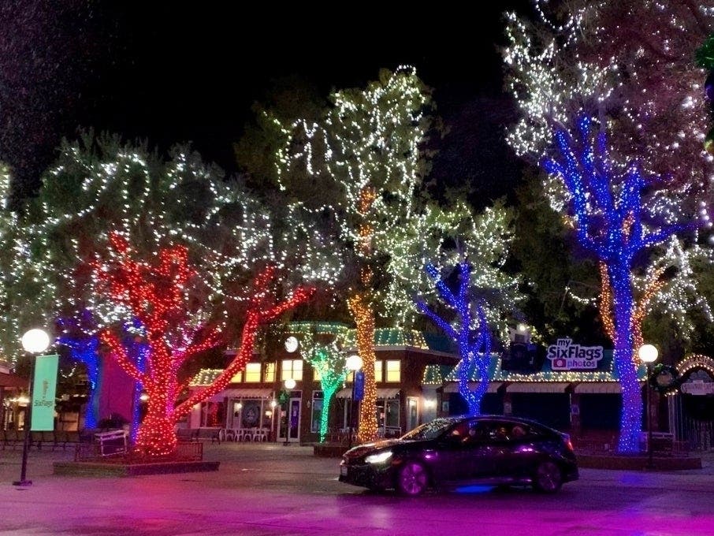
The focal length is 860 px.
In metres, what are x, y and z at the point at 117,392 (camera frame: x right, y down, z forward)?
(-14.01, 7.29, 50.38)

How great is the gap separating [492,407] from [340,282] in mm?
21070

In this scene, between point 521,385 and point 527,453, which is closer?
point 527,453

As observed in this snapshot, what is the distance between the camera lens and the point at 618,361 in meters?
26.0

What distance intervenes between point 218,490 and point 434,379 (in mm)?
27137

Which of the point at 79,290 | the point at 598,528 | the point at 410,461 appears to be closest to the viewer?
the point at 598,528

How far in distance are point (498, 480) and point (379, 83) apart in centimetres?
1654

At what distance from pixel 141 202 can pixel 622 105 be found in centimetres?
1348

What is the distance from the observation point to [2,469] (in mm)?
21859

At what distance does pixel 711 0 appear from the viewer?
15.8m

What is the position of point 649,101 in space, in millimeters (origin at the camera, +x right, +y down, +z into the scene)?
(5984, -3407, 17641)

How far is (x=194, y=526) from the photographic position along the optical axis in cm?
1125

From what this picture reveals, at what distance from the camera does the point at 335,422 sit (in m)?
45.3

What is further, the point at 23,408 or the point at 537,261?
the point at 23,408

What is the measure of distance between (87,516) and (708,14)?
43.7 feet

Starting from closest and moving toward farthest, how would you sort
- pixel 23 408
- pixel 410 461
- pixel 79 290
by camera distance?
pixel 410 461, pixel 79 290, pixel 23 408

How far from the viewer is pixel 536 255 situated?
3700cm

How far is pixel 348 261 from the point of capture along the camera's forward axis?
78.7ft

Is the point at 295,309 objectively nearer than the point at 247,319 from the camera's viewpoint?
No

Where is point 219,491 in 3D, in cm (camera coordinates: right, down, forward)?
(-257, 418, 1614)

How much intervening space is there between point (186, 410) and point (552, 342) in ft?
69.1

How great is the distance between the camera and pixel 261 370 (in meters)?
47.9

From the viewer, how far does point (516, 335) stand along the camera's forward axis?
4216cm
